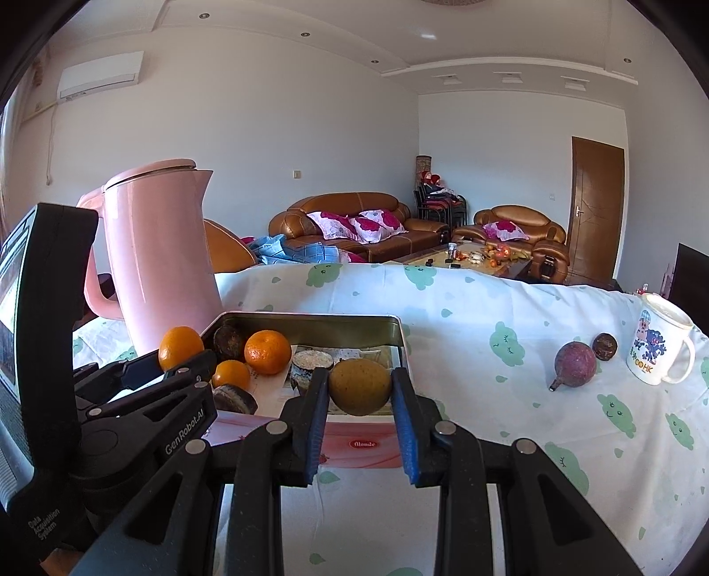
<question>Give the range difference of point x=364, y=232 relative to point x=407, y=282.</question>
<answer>2.21 m</answer>
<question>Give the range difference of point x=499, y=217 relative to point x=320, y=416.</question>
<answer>3.19 m</answer>
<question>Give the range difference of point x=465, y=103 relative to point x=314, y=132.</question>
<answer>0.66 m</answer>
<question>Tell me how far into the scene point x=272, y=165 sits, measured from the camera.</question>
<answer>2.41 m</answer>
